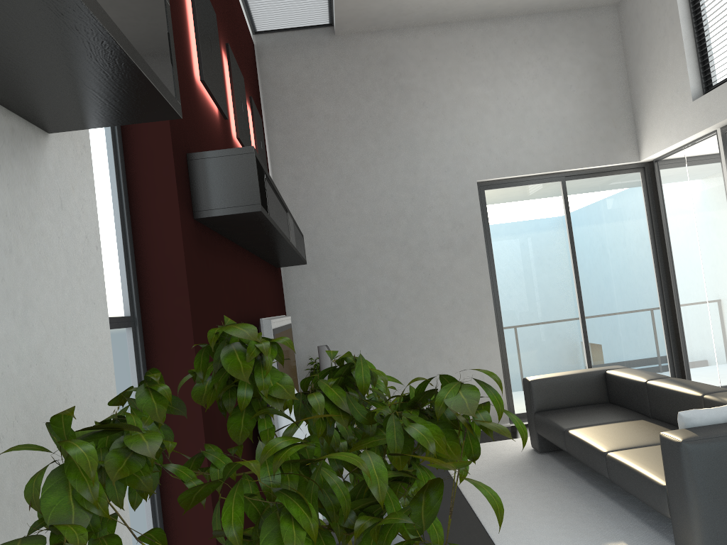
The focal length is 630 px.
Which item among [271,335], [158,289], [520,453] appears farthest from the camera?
[520,453]

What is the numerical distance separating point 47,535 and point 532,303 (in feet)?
20.7

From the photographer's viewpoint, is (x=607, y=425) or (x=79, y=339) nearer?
(x=79, y=339)

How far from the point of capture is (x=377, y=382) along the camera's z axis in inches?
40.2

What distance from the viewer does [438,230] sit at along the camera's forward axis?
6.90 m

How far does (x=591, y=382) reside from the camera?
5538 millimetres

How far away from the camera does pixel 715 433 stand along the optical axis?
3076 millimetres

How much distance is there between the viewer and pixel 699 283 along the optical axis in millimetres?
6440

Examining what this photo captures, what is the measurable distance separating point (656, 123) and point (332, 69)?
11.5 feet

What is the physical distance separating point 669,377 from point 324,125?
424 centimetres

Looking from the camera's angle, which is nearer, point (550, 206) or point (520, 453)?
point (520, 453)

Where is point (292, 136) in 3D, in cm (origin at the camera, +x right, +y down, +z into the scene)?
(-78, -149, 691)

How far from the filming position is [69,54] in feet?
3.46

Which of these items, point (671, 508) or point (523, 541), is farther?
point (523, 541)

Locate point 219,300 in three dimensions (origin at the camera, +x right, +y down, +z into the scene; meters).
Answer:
(-0.73, 0.14, 3.20)

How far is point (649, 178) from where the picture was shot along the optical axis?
7113mm

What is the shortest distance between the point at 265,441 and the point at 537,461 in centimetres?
483

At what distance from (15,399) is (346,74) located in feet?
20.7

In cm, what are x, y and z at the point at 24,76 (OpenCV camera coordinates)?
(-60, -35, 112)

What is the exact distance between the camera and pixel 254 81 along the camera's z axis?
21.2ft

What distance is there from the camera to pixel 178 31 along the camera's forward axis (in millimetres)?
3010

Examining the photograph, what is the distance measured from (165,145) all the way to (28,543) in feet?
7.35

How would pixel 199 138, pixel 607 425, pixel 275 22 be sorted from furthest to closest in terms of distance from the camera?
pixel 275 22 > pixel 607 425 > pixel 199 138
